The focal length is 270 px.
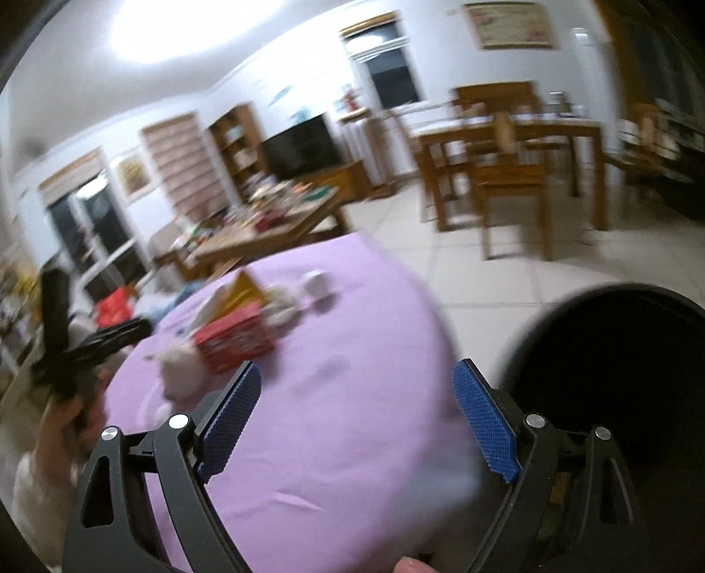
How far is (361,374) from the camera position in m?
0.215

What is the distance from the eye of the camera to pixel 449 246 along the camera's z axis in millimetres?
1780

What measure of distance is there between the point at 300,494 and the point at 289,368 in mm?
126

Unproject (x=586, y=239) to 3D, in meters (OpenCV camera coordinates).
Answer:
(1.561, -0.378, 1.312)

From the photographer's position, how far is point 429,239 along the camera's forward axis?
6.417 feet

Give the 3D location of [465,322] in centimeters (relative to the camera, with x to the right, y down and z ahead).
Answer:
(52.3, 12.6, 120.8)

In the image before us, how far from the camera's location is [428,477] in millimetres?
131

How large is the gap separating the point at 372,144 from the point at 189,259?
2.484 metres

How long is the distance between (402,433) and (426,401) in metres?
0.028

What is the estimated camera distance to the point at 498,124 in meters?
1.008

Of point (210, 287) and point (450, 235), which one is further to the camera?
point (450, 235)

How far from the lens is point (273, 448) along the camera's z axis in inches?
7.04

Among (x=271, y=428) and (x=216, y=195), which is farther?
(x=216, y=195)

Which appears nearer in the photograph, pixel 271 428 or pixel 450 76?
pixel 271 428

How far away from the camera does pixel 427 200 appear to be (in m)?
2.372

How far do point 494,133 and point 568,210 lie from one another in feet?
3.970

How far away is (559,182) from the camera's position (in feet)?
6.993
